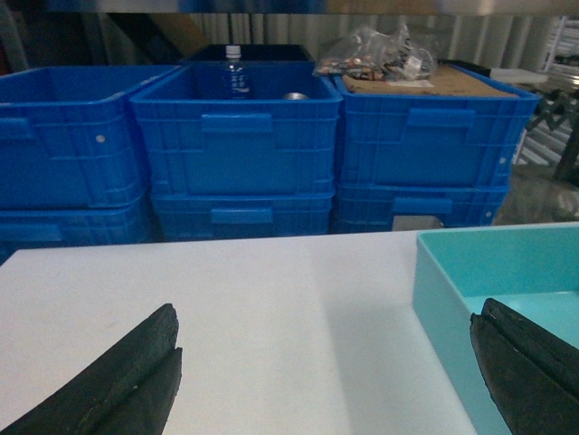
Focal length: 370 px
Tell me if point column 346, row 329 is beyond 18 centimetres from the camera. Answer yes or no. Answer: Yes.
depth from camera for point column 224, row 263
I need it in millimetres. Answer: Its depth is about 541 millimetres.
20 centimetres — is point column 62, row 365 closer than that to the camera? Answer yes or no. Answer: No.
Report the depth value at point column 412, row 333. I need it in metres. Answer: Depth: 0.420 metres.
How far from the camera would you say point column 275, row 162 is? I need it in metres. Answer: Somewhere near 0.589 metres.
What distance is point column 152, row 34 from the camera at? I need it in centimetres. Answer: Maybe 124.3 centimetres.
